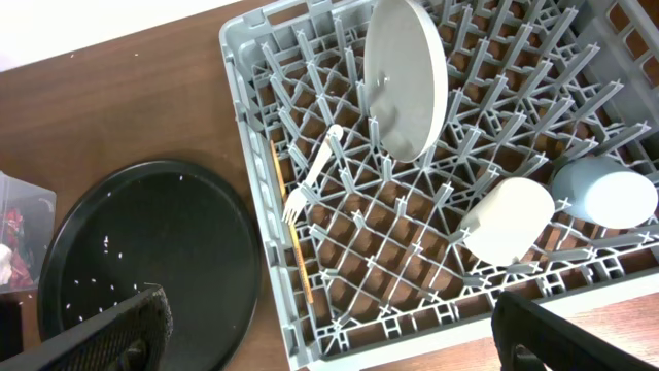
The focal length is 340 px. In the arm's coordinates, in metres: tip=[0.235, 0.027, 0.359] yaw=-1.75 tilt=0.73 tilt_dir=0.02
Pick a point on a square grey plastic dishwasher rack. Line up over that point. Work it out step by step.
Square grey plastic dishwasher rack: pixel (385, 230)
Where the gripper would land: (376, 287)
Gap right in the image ~ 0.016 m
Gap up in the image ~ 0.075 m
Image right, in the arm's axes = (cos(yaw), sin(yaw)) = (cos(-1.75), sin(-1.75)) = (-0.178, -0.984)
Image up, in the arm's axes = (-sin(yaw), cos(yaw)) = (0.984, -0.178)
Move = gap right * image right + gap up * image up = 0.016 * (-0.178, -0.984) + 0.075 * (0.984, -0.178) = (0.071, -0.029) m
New position = tip + move = (0.235, 0.027) + (0.071, -0.029) = (0.306, -0.002) m
Distance to move = sqrt(0.071**2 + (-0.029)**2) = 0.077 m
Already lined up (within 0.02 m)? 0.077 >= 0.02, so no
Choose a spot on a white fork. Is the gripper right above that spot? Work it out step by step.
White fork: pixel (296, 201)
Where the gripper would land: (376, 287)
Gap right in the image ~ -0.102 m
Gap up in the image ~ 0.112 m
Image right, in the arm's axes = (cos(yaw), sin(yaw)) = (cos(-1.75), sin(-1.75)) = (-0.178, -0.984)
Image up, in the arm's axes = (-sin(yaw), cos(yaw)) = (0.984, -0.178)
Move = gap right * image right + gap up * image up = -0.102 * (-0.178, -0.984) + 0.112 * (0.984, -0.178) = (0.128, 0.080) m
New position = tip + move = (0.235, 0.027) + (0.128, 0.080) = (0.363, 0.107) m
Distance to move = sqrt(0.128**2 + 0.080**2) = 0.151 m
Lined up (within 0.02 m)? 0.151 >= 0.02, so no
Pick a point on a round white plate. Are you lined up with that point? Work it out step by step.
Round white plate: pixel (406, 77)
Where the gripper would land: (376, 287)
Gap right in the image ~ 0.048 m
Gap up in the image ~ 0.230 m
Image right, in the arm's axes = (cos(yaw), sin(yaw)) = (cos(-1.75), sin(-1.75)) = (-0.178, -0.984)
Image up, in the arm's axes = (-sin(yaw), cos(yaw)) = (0.984, -0.178)
Move = gap right * image right + gap up * image up = 0.048 * (-0.178, -0.984) + 0.230 * (0.984, -0.178) = (0.218, -0.088) m
New position = tip + move = (0.235, 0.027) + (0.218, -0.088) = (0.453, -0.061) m
Distance to move = sqrt(0.218**2 + (-0.088)**2) = 0.235 m
Lined up (within 0.02 m)? 0.235 >= 0.02, so no
